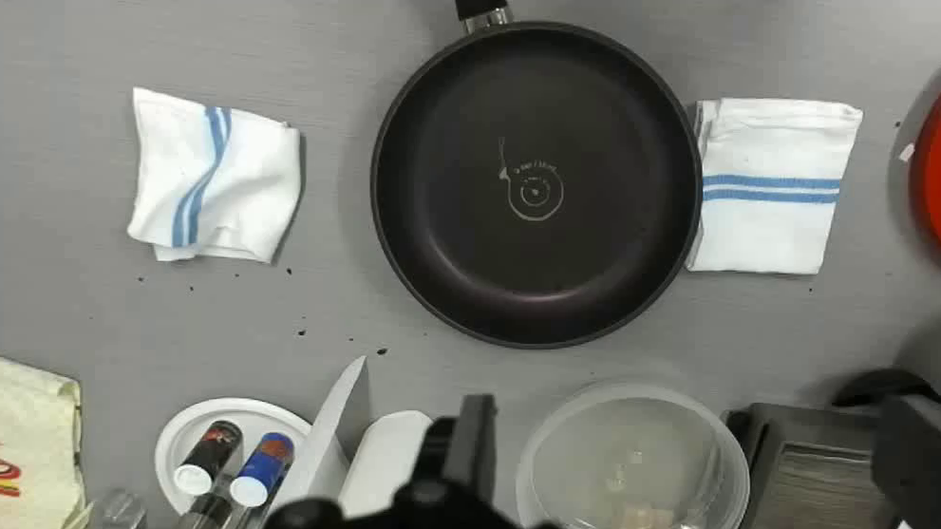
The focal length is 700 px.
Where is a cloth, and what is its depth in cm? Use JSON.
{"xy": [219, 172], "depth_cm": 65.9}
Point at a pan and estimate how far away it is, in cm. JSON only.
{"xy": [536, 174], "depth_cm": 67.6}
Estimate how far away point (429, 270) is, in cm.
69.6
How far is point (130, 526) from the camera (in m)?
0.81
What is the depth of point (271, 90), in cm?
66.5
